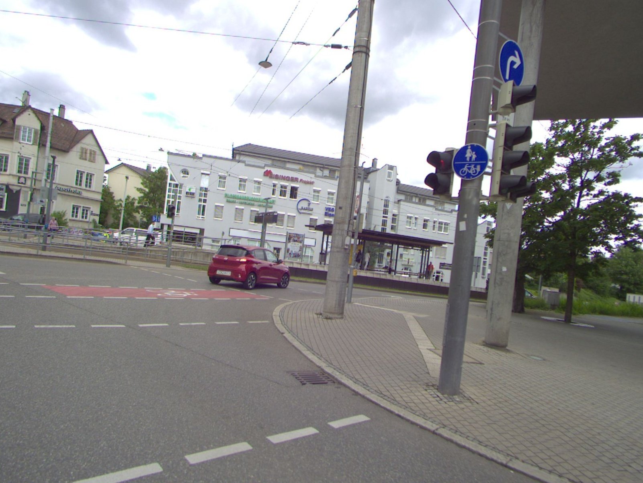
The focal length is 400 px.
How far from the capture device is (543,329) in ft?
42.3

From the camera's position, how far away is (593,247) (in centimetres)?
1853

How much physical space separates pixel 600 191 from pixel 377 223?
3308cm

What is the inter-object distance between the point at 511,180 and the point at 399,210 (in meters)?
48.8

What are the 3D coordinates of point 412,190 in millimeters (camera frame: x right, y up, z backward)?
(12400, 6650, -55002)

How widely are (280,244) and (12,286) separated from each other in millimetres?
37535

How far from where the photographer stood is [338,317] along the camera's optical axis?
360 inches

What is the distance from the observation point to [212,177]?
43916 mm

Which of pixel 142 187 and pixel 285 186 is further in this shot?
pixel 142 187

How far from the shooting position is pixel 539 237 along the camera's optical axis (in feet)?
57.0

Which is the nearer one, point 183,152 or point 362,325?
point 362,325

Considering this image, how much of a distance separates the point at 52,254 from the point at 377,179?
128 feet

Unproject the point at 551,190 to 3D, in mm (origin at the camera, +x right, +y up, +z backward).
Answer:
(11142, 2345, -19606)

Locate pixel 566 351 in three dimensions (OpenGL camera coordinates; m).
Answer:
(5.42, -2.34, -8.91)

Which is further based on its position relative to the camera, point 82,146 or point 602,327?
point 82,146

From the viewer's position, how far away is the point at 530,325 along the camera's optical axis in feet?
45.4

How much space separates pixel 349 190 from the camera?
363 inches

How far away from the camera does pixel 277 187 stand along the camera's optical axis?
4558cm

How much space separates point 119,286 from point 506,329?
922 cm

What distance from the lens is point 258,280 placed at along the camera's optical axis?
13997mm

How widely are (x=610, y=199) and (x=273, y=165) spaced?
39.0 metres

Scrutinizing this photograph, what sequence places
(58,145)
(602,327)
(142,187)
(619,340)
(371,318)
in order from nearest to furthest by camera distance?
1. (371,318)
2. (619,340)
3. (602,327)
4. (58,145)
5. (142,187)

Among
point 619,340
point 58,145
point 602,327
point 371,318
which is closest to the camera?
point 371,318
